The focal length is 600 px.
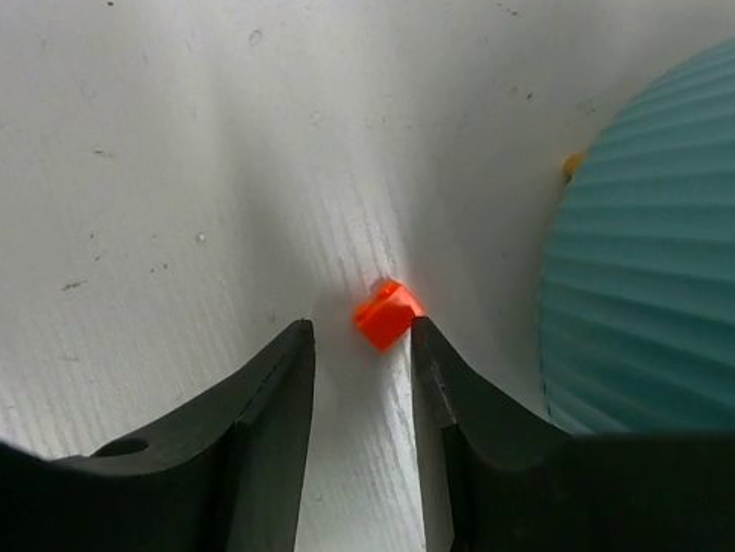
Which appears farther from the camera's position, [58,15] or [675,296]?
[58,15]

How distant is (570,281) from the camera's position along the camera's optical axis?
0.127 m

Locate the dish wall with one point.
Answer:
(714,264)

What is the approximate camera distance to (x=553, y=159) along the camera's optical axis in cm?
16.4

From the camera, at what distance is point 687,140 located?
0.347 ft

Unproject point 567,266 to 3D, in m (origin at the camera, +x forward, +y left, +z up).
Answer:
(0.130, -0.044, 0.002)

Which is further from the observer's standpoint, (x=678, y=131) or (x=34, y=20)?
(x=34, y=20)

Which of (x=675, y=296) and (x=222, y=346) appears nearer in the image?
(x=675, y=296)

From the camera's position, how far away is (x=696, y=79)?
0.388 ft

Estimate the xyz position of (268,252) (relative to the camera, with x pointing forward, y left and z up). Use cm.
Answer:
(15.0, 2.4, 0.6)

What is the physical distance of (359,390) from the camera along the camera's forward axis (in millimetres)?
159

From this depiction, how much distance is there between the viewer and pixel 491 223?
6.37 inches

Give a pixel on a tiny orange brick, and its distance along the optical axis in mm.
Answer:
(387,313), 154 mm

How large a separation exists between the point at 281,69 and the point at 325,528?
0.119 m

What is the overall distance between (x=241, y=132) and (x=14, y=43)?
0.173 ft

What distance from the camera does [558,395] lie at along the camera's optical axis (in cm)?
13.4

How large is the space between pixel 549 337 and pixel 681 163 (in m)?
0.049

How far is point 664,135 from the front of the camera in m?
0.113
